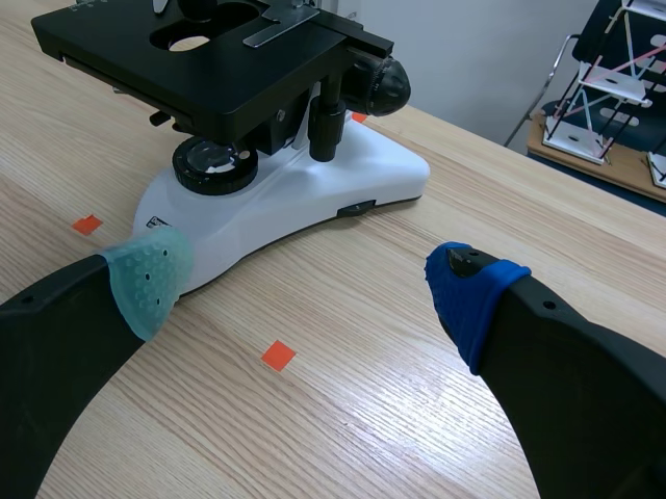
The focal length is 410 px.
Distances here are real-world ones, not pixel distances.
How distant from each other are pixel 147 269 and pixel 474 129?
1.469 meters

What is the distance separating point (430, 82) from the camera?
51.36 inches

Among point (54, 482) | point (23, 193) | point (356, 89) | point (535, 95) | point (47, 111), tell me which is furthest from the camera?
point (535, 95)

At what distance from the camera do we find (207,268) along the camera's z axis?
30.8 centimetres

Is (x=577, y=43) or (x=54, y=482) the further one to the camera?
(x=577, y=43)

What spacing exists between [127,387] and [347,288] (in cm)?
18.1

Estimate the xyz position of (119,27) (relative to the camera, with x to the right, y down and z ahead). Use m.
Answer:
(-0.122, -0.122, 0.222)

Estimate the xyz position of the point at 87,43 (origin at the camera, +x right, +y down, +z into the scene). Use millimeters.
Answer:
(-131, -106, 209)

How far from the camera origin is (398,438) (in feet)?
0.922

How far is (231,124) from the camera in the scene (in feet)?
0.625

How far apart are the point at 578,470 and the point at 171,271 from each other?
0.111 m

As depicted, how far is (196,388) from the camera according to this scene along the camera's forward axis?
0.930 feet

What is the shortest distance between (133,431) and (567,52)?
1.373m

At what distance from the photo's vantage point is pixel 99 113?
18.03 inches

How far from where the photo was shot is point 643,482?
6.1cm

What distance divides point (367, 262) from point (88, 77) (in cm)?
42.5

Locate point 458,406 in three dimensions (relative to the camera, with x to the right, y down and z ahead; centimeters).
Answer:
(8.8, 11.9, 30.1)

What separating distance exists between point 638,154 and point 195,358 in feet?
4.070

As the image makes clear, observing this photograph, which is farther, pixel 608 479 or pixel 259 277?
pixel 259 277

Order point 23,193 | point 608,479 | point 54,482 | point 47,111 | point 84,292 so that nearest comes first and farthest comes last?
point 608,479
point 84,292
point 54,482
point 23,193
point 47,111

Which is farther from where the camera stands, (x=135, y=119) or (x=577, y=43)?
(x=577, y=43)

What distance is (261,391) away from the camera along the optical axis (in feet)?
0.947

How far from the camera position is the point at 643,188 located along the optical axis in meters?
0.984
